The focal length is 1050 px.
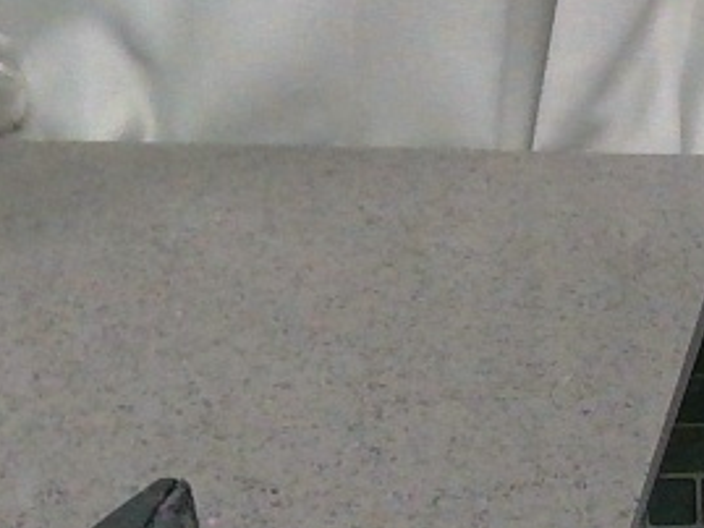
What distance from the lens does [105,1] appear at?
2.146 feet

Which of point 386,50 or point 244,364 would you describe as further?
point 386,50

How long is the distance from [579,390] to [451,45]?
0.257 m

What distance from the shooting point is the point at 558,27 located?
1.992 feet

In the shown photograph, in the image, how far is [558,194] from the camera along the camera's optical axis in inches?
23.67

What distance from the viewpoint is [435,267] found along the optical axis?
53.4 centimetres

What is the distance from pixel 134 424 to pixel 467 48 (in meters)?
0.308

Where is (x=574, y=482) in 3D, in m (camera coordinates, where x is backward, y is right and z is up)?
(-0.395, 0.086, -0.085)

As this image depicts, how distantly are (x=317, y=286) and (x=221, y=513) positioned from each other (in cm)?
15.8

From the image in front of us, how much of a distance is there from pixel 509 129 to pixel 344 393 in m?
0.267

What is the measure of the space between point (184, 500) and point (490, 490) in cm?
30.8

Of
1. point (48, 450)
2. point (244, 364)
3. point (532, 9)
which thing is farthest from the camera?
point (532, 9)

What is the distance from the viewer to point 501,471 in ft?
1.320

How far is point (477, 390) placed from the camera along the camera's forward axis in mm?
446

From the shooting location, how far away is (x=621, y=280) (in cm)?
52.1

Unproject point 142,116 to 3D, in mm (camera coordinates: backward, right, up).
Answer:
(-679, -126, 90)

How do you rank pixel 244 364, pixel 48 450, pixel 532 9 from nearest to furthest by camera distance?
pixel 48 450 < pixel 244 364 < pixel 532 9

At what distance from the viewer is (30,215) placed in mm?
589

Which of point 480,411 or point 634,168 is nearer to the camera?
point 480,411

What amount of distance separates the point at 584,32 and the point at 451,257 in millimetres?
171

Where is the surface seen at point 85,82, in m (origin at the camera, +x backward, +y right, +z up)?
(-0.681, -0.160, 0.110)

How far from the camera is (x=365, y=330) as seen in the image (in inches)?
19.20

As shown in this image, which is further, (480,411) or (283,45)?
(283,45)
